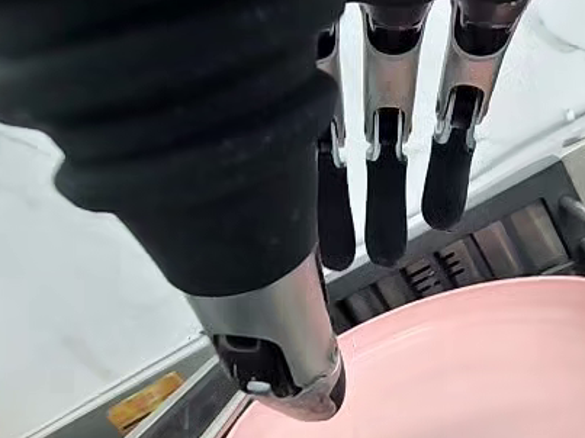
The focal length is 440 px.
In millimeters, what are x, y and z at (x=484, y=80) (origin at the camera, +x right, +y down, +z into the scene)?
(56, -40, 127)

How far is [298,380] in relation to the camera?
0.08 meters

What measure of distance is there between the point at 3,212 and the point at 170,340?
0.874 ft

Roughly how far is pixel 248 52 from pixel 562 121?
487 millimetres

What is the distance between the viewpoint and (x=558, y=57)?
0.43 meters

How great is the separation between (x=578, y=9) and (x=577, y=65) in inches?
1.98

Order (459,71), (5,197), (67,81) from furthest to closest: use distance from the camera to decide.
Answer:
(5,197) > (459,71) > (67,81)

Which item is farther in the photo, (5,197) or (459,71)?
(5,197)

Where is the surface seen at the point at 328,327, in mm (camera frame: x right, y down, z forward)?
(7, 20, 79)

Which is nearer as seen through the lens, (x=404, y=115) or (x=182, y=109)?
(x=182, y=109)

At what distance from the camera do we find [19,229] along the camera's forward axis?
61.8cm

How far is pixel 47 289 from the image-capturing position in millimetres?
629

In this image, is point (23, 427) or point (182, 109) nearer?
point (182, 109)

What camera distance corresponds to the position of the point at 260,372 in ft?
0.25

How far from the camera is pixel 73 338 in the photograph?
637mm

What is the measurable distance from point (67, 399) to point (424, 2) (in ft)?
2.44

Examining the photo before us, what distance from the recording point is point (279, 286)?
6.6cm

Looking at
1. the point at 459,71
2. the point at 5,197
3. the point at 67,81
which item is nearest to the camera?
the point at 67,81

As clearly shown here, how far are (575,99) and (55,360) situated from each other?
73.2 centimetres

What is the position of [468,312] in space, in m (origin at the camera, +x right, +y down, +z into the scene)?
(0.098, 0.052, 0.233)

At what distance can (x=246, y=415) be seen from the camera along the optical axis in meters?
0.21

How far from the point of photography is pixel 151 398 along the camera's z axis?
53.3cm
